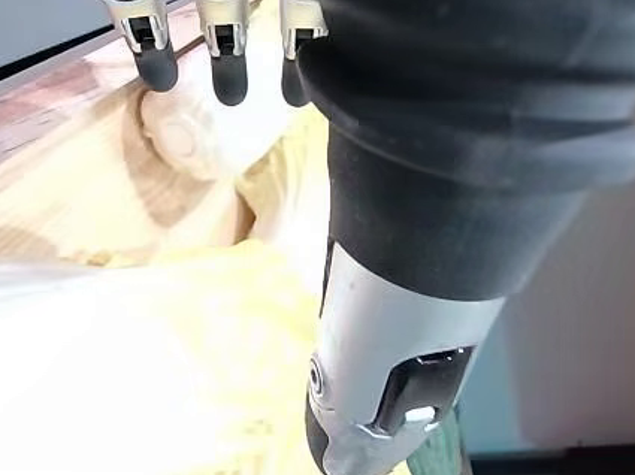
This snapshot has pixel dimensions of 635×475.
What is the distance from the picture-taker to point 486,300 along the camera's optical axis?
8.5 cm

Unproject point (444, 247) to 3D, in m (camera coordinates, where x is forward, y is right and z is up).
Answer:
(0.076, 0.020, -0.001)

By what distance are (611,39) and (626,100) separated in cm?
1.0

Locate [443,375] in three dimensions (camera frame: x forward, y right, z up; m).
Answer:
(0.098, 0.025, -0.028)

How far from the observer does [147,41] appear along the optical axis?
0.152 m

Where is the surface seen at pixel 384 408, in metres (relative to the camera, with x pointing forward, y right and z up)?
(0.105, 0.015, -0.038)

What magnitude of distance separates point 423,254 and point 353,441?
60 mm

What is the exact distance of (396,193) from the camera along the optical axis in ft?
0.239

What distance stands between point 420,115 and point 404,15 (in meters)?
0.013

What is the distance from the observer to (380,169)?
7.1 centimetres

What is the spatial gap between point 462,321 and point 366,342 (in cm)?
1.9

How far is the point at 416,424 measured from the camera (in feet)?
0.354

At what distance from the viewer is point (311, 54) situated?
2.59 inches

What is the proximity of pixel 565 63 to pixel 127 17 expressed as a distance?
135 millimetres

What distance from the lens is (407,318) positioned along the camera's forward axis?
0.088 meters

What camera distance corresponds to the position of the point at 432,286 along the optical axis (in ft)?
0.268

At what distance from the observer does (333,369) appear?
4.17 inches
